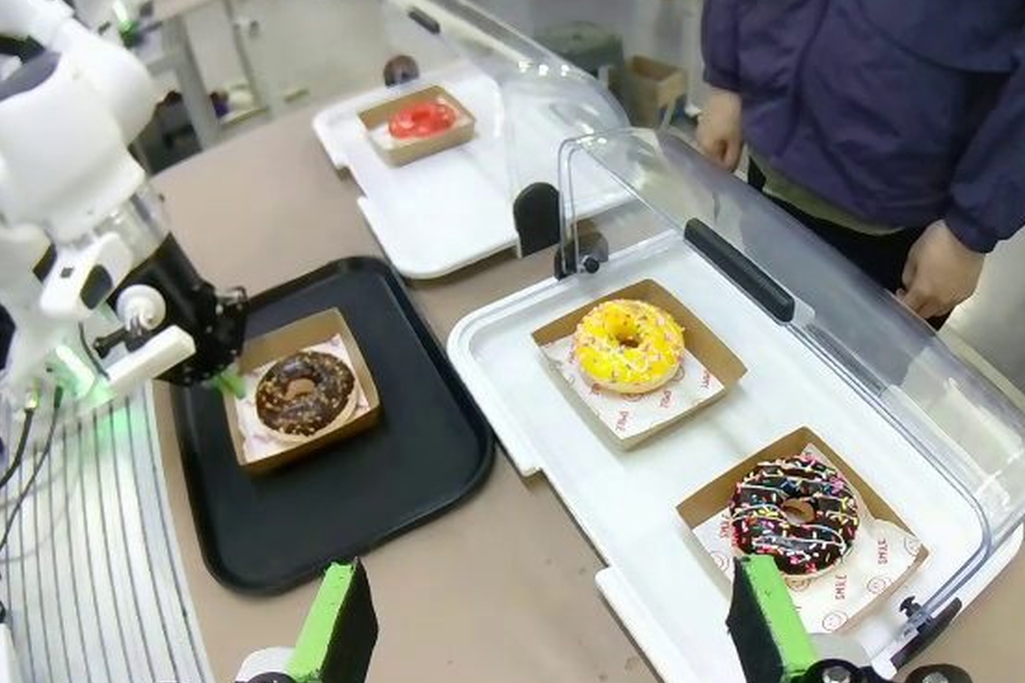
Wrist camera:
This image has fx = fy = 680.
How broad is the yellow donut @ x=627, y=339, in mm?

91

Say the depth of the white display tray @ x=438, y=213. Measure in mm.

765

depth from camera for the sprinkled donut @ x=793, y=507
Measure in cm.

45.7

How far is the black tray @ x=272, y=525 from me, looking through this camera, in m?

0.531

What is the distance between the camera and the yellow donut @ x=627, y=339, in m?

0.588

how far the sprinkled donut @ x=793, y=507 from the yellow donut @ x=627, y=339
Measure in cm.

21.1

